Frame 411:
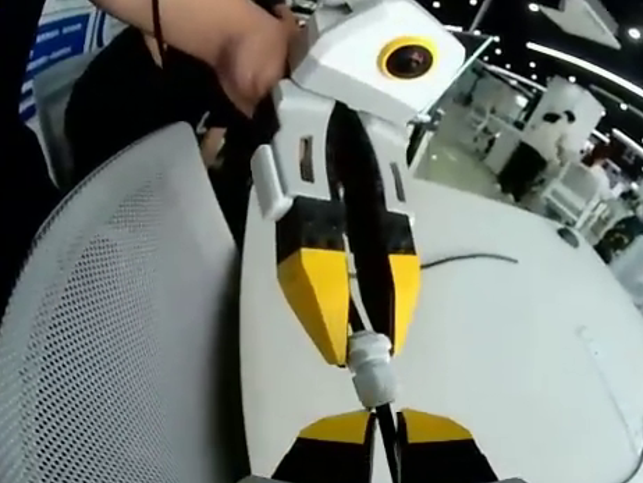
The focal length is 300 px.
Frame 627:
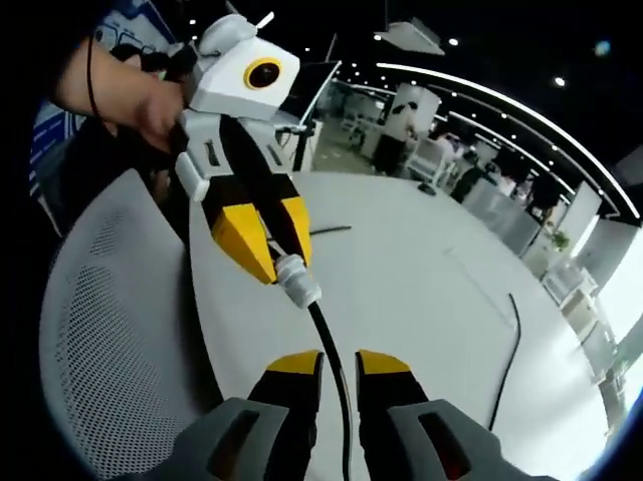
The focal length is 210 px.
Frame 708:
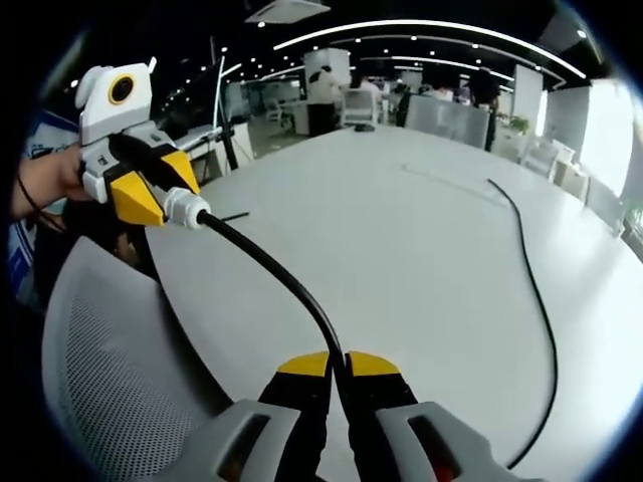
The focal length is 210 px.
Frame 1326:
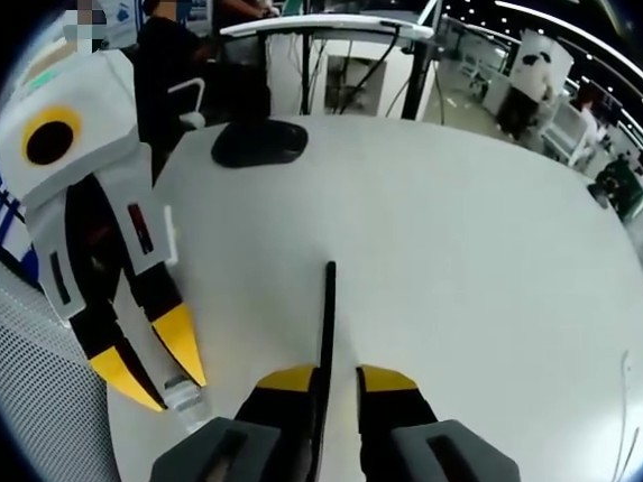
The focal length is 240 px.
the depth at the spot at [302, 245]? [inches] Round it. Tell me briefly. The spot at [302, 245] sits 7 inches from the camera.
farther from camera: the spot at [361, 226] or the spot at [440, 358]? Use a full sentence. In this photo, of the spot at [361, 226] and the spot at [440, 358], the more distant one is the spot at [361, 226].
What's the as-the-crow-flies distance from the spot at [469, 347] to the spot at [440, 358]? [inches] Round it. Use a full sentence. Going straight from the spot at [469, 347] to the spot at [440, 358] covers 1 inch.
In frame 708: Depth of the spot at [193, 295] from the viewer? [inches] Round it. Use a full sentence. The spot at [193, 295] appears at a camera distance of 10 inches.
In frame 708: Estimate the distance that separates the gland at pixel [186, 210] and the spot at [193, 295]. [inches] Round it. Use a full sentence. The direct distance between the gland at pixel [186, 210] and the spot at [193, 295] works out to 8 inches.
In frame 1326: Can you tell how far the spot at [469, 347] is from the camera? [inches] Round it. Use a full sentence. From the look of it, the spot at [469, 347] is 5 inches from the camera.
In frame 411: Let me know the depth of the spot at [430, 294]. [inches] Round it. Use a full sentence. From where the picture was taken, the spot at [430, 294] is about 15 inches away.
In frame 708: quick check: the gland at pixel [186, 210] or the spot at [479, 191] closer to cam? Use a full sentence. When the gland at pixel [186, 210] and the spot at [479, 191] are compared by distance to the camera, the closer is the gland at pixel [186, 210].
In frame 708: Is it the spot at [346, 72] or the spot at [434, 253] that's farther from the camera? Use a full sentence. Of the pair the spot at [346, 72] and the spot at [434, 253], the one farther out is the spot at [346, 72].
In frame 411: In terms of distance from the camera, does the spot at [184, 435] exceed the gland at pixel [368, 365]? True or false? True
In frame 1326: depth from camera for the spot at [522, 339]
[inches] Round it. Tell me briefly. The scene depth at the spot at [522, 339] is 5 inches.
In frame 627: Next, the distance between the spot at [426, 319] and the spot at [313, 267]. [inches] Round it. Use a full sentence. The straight-line distance between the spot at [426, 319] and the spot at [313, 267] is 9 inches.
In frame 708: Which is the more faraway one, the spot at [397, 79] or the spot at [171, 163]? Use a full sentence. Of the two, the spot at [397, 79] and the spot at [171, 163], the farther is the spot at [397, 79].
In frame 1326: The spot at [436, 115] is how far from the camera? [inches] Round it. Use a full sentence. Along the camera's viewing axis, the spot at [436, 115] is 83 inches out.
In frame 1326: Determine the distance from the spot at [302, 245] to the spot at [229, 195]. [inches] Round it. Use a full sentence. The straight-line distance between the spot at [302, 245] and the spot at [229, 195] is 3 inches.
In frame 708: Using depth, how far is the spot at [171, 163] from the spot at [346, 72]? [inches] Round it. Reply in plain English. Straight-line distance, the spot at [171, 163] to the spot at [346, 72]: 194 inches.
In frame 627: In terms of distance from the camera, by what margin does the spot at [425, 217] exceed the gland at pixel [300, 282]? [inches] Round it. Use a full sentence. The distance from the camera to the spot at [425, 217] exceeds that to the gland at pixel [300, 282] by 23 inches.
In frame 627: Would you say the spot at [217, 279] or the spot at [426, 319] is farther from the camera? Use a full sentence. From the camera's viewpoint, the farther of the spot at [217, 279] and the spot at [426, 319] is the spot at [426, 319].
